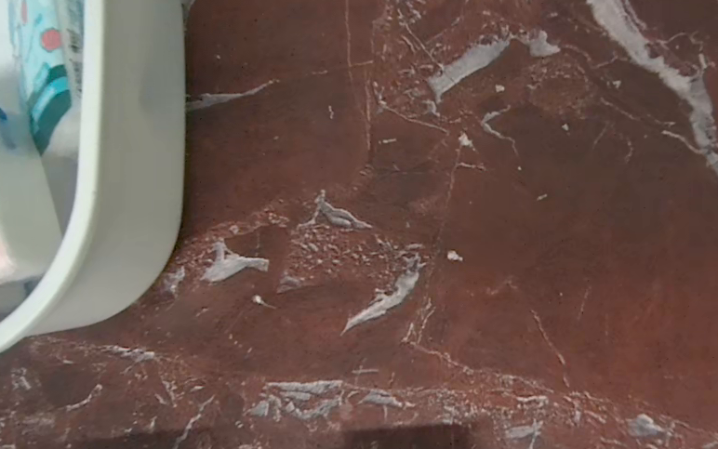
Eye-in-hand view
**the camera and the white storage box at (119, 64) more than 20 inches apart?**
no

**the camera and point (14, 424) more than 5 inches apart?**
yes

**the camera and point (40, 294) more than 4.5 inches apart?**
yes

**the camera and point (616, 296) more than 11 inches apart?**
no

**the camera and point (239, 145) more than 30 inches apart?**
no

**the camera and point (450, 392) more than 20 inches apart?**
no

